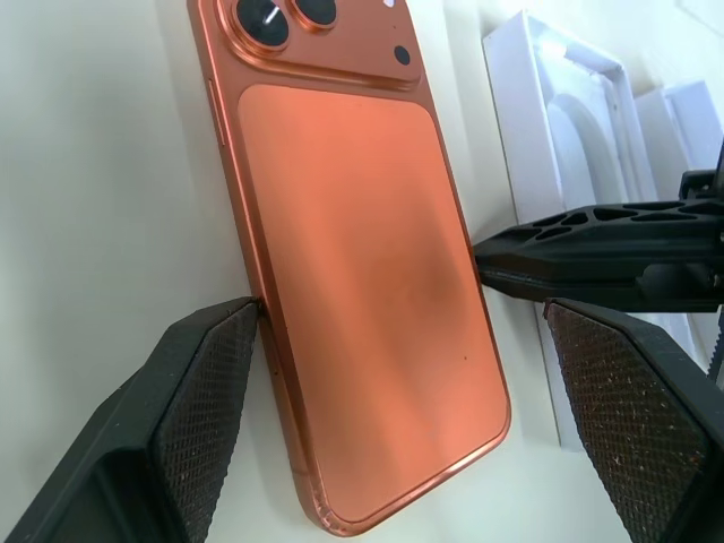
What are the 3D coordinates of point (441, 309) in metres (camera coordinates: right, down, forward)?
(0.022, 0.010, 0.124)

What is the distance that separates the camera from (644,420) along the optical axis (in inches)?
2.61

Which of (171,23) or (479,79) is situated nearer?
(171,23)

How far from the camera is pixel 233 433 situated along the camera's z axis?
3.21 inches

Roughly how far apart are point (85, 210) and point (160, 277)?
0.019 meters

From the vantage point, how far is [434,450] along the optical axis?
11.2 centimetres

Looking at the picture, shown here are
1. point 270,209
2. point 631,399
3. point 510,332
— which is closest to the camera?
point 631,399

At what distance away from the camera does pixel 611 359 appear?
76 mm

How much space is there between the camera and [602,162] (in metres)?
0.217

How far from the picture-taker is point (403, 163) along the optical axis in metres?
0.125

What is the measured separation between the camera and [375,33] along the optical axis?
0.410ft

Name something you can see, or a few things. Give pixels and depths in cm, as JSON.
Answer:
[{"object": "white box", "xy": [543, 147], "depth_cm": 16.8}]

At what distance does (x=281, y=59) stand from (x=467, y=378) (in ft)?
0.314

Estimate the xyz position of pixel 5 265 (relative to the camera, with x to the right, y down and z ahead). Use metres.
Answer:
(-0.064, -0.001, 0.078)

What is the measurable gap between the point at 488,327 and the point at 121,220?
0.102 metres

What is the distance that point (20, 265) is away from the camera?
0.261 ft

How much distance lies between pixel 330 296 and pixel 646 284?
9.3cm

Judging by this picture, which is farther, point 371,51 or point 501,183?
point 501,183
